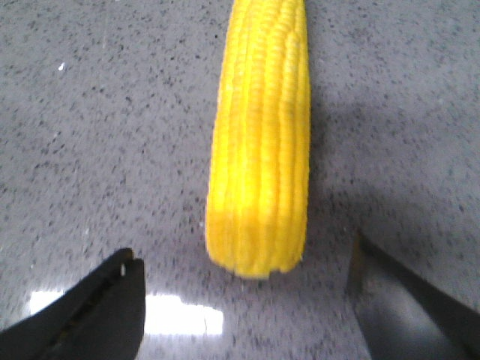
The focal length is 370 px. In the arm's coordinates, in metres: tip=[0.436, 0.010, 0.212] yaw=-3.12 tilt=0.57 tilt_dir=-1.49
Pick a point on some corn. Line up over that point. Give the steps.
Corn: at (256, 225)
Going straight down, the gripper lands at: (250, 265)
Gap right in the image ~ 0.002 m
Gap up in the image ~ 0.018 m
Image right, in the arm's axes = (cos(yaw), sin(yaw)) = (cos(-3.12), sin(-3.12)) = (-1.000, -0.022)
Image up, in the arm's axes = (-sin(yaw), cos(yaw)) = (0.022, -1.000)
Move = gap right * image right + gap up * image up = 0.002 * (-1.000, -0.022) + 0.018 * (0.022, -1.000) = (-0.002, -0.018) m
Goal = tip + move = (0.436, 0.010) + (-0.002, -0.018) = (0.434, -0.008) m
Length of the move = sqrt((-0.002)**2 + (-0.018)**2) = 0.018 m
Lined up already (within 0.02 m)? 0.018 < 0.02, so yes
